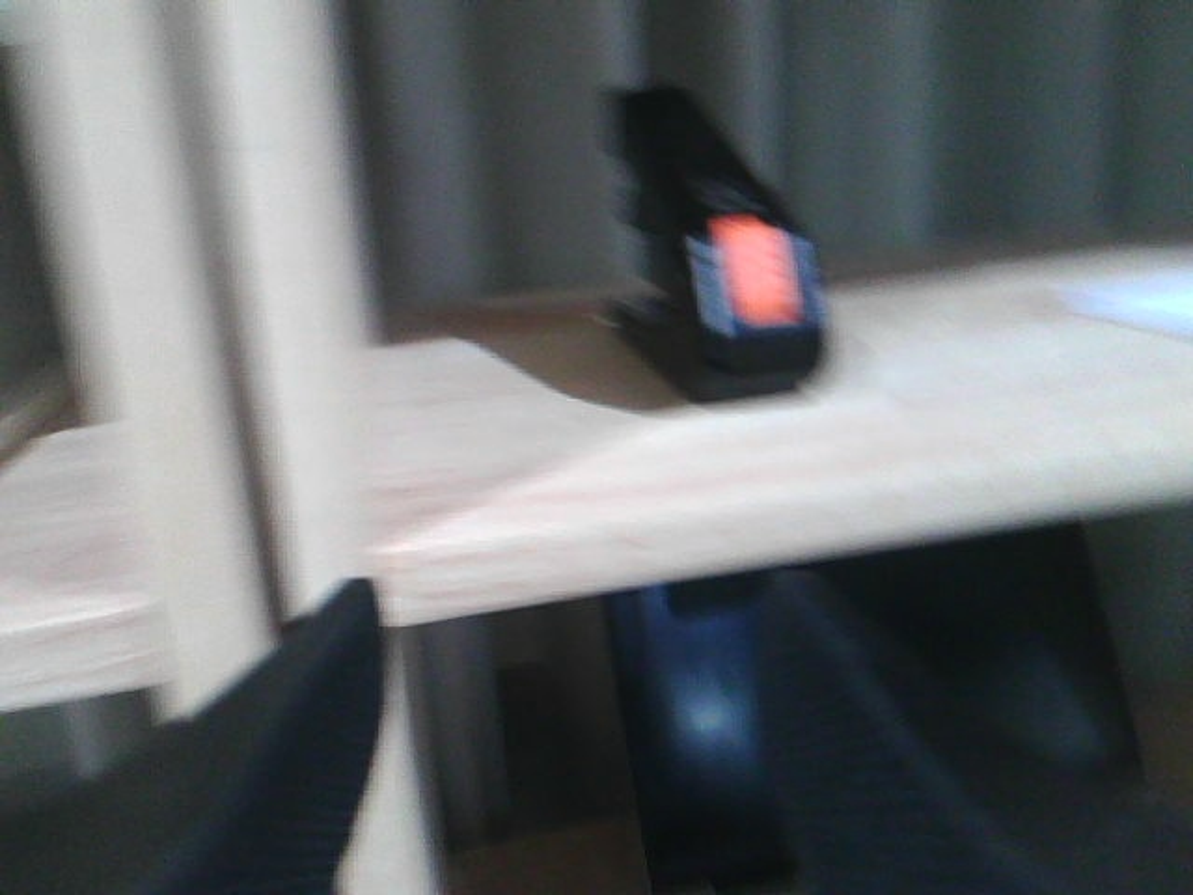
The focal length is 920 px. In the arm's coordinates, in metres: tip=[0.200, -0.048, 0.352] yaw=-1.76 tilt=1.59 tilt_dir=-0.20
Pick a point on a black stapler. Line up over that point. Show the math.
Black stapler: at (735, 325)
Spot straight below the gripper: (593, 773)
Offset right in the image ≈ 0.047 m
Offset up in the image ≈ 0.147 m
Image right, in the arm's axes = (cos(yaw), sin(yaw)) = (cos(-1.76), sin(-1.76)) = (-0.188, -0.982)
Image up, in the arm's axes = (-sin(yaw), cos(yaw)) = (0.982, -0.188)
Move = offset right × image right + offset up × image up = 0.047 × (-0.188, -0.982) + 0.147 × (0.982, -0.188) = (0.136, -0.074) m
New position = tip + move = (0.200, -0.048) + (0.136, -0.074) = (0.336, -0.122) m
Length of the move = √(0.136² + (-0.074)²) = 0.155 m
Lined up before moving (within 0.02 m)? 0.155 ≥ 0.02, so no
